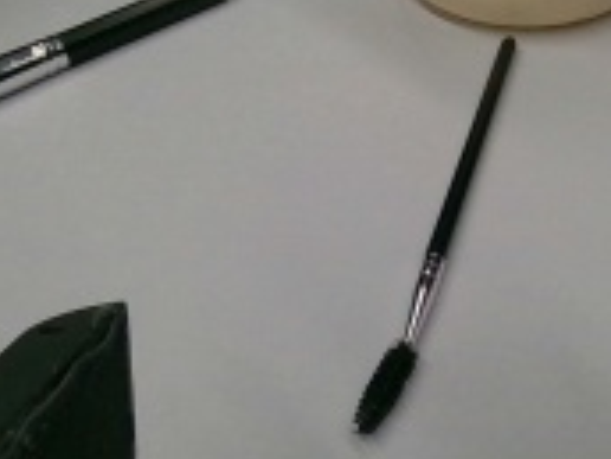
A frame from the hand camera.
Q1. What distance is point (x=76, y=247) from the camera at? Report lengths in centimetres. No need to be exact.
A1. Estimated at 23 centimetres.

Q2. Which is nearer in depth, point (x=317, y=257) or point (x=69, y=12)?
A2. Point (x=317, y=257) is closer to the camera.

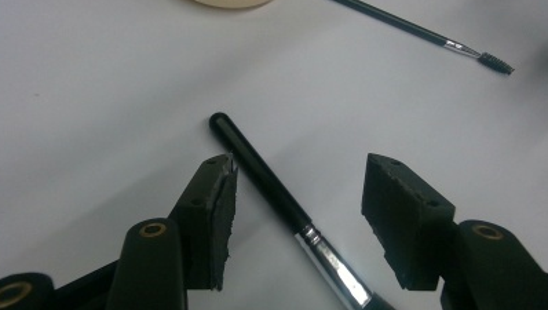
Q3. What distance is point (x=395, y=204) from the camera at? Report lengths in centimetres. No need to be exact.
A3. Estimated at 8 centimetres.

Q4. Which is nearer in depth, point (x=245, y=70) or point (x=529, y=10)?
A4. Point (x=245, y=70) is closer to the camera.

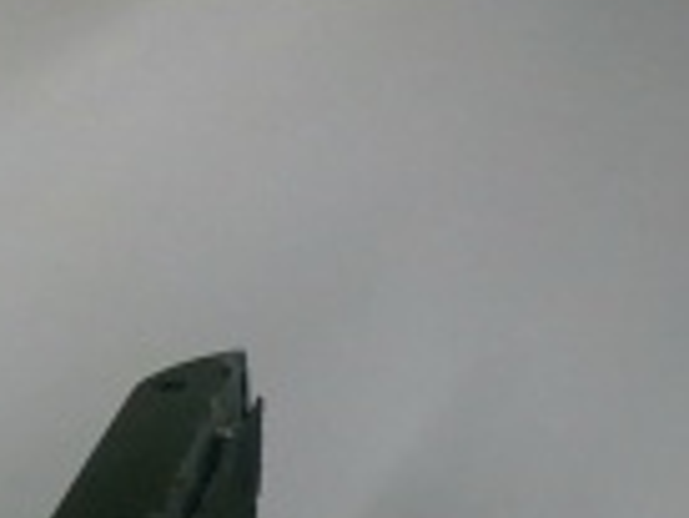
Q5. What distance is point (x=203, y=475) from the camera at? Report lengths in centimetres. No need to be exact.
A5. Estimated at 9 centimetres.

